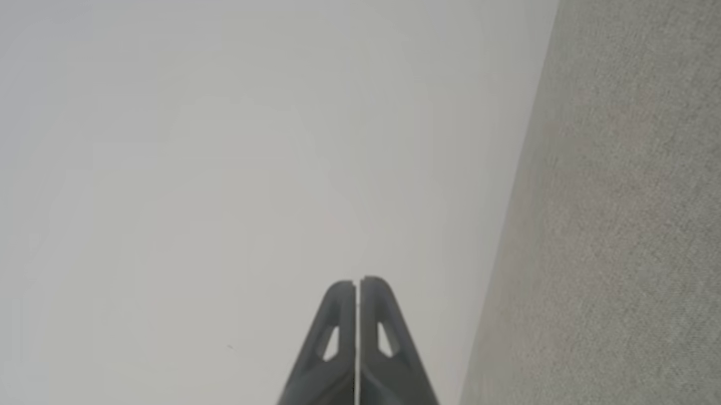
Q: For my depth test, please say which of point (589, 88) and point (668, 54) is the farther object.
A: point (589, 88)
Q: What's nearer the camera in this picture, point (612, 119) or point (556, 321)?
A: point (612, 119)
Q: From this vantage point, how far off is point (583, 118), in m?
A: 0.299
Q: How far away from the viewer does point (639, 110) sit, in m?
A: 0.235
Q: Say whether point (657, 262) is located less than 0.09 m from the camera that shot this. Write 1 for yes and 0 for no.
A: 0
Q: Report the point-to-point distance between point (612, 119) and point (556, 321). Measure in m.
A: 0.131
